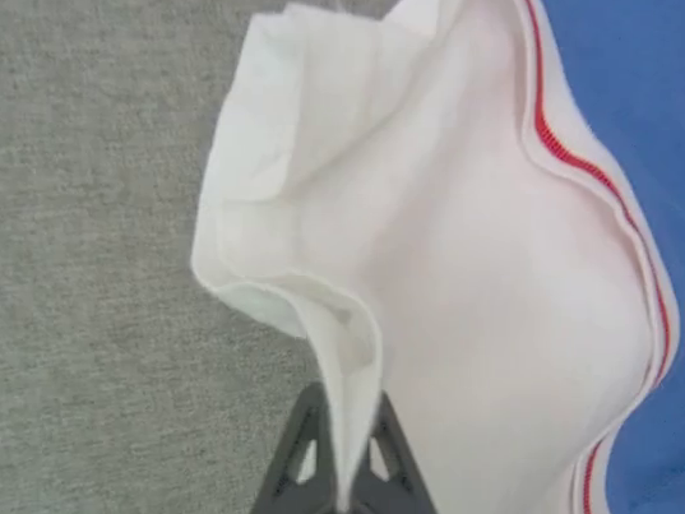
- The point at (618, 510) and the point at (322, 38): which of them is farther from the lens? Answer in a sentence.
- Comparing how far the point at (618, 510) and the point at (322, 38) are from the camera, the farther is the point at (618, 510).
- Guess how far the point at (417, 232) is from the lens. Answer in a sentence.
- From the look of it, the point at (417, 232) is 14.5 centimeters from the camera.
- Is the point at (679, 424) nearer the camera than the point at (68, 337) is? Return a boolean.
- false
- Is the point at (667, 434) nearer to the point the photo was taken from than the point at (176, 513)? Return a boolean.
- false
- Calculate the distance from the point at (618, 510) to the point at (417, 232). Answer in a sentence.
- The segment joining the point at (618, 510) and the point at (417, 232) has a length of 9.9 centimeters.
